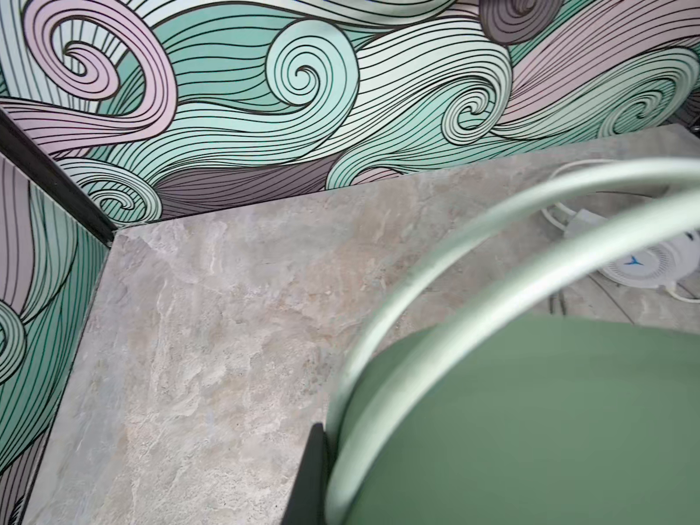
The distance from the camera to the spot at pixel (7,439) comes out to 13.8 inches.
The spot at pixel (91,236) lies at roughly 21.4 inches from the camera.
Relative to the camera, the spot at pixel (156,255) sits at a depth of 20.1 inches.
